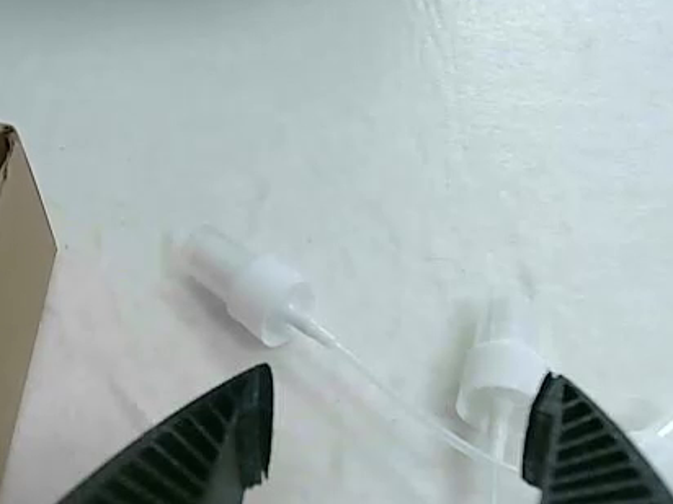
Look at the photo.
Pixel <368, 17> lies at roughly 31 centimetres from the camera.
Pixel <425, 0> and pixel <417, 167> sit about 10 centimetres from each other.
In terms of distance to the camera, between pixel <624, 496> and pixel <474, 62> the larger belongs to pixel <474, 62>.
